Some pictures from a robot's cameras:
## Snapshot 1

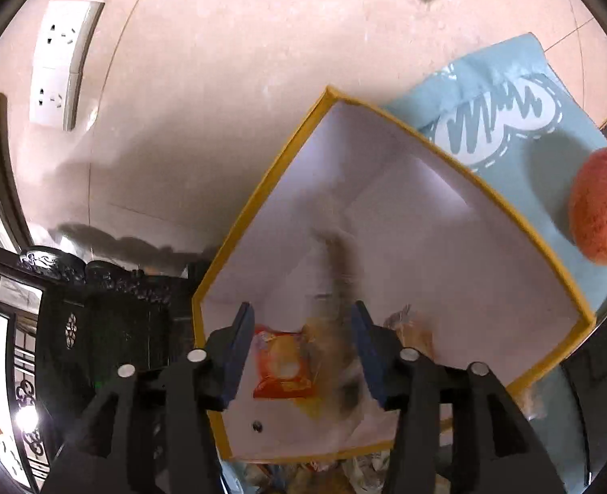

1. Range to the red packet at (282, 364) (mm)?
Approximately 225 millimetres.
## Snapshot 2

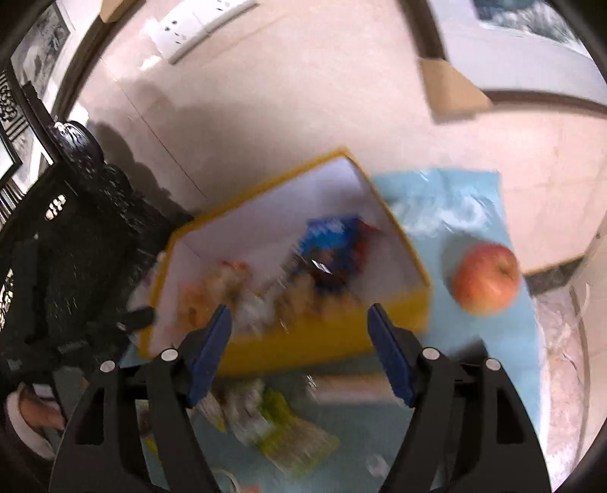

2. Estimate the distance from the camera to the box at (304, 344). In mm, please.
I'd say 183 millimetres.
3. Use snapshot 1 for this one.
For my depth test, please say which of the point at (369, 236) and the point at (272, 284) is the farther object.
The point at (272, 284) sits farther back.
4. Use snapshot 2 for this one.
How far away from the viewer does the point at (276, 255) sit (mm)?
Depth: 387 millimetres.
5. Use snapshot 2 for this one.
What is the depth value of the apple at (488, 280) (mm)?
Maybe 158 millimetres.
